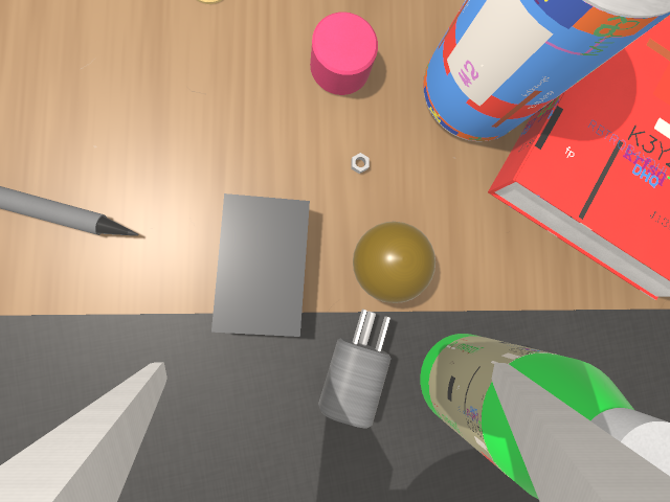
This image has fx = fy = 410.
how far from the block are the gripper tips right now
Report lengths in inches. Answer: 4.8 inches
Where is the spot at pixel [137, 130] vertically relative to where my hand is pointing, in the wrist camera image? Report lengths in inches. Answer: 1.3 inches up
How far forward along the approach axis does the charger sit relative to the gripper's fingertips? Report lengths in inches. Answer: 3.3 inches
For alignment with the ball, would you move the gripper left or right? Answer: right
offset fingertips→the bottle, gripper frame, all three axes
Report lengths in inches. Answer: 3.2 inches right, 1.3 inches down, 1.4 inches forward
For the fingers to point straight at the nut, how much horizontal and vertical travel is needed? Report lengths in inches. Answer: 0.8 inches right, 0.6 inches up
